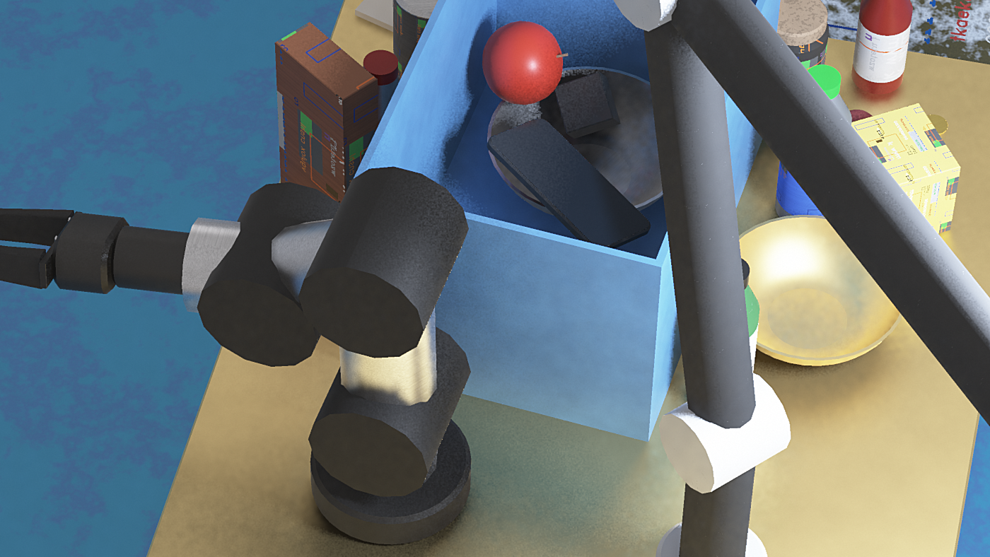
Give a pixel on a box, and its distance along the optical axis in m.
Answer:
(322,112), 3.048 m

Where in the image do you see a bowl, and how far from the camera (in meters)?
(813, 293), 3.104 meters

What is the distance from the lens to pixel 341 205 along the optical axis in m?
2.766

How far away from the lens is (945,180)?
3104 millimetres

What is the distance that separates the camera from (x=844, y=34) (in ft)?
12.357

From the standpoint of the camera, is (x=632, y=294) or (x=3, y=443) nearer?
(x=632, y=294)

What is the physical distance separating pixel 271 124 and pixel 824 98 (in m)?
2.005

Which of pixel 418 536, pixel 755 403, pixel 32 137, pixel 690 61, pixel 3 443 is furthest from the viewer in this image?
pixel 32 137

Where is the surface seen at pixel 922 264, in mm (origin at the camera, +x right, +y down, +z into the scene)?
(281, -10, 2381)

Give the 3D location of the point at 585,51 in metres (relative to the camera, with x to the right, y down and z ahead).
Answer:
(0.081, -0.203, 3.232)

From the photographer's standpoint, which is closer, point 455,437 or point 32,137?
point 455,437

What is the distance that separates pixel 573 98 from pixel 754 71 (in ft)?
2.417

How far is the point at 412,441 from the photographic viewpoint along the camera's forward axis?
9.271ft

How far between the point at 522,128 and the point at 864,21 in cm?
33.4

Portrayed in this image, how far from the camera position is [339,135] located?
3046mm

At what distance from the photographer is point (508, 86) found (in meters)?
3.131

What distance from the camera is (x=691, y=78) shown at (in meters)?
2.525

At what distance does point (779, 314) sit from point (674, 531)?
277 millimetres

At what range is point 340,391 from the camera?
2.847 metres
